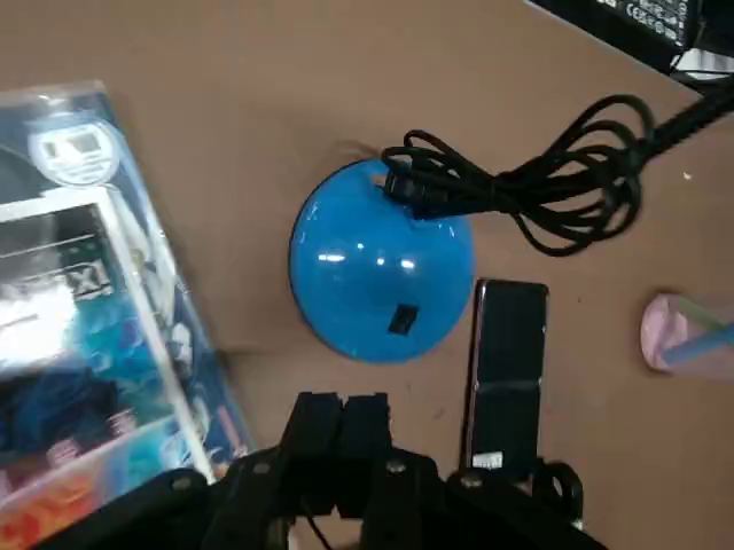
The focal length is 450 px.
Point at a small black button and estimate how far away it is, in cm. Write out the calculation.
Location: (405, 319)
Edges: (397, 334), (410, 305)
Span in pixels = √((410 − 397)² + (334 − 305)²) = 32 px
Physical span ≈ 2.0 cm
Depth = focal length × physical span ÷ span in pixels = 450 × 2.0 ÷ 32 = 28.1 cm
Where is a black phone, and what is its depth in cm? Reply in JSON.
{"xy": [507, 368], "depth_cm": 35.8}
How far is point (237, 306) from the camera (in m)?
0.26
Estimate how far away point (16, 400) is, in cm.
19.7
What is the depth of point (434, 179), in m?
0.24
